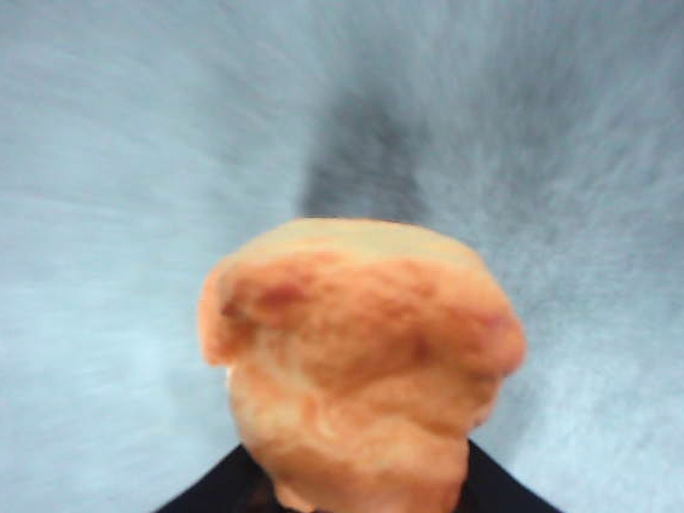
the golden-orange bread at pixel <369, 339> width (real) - 4 cm.
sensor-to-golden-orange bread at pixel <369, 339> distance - 7 cm.
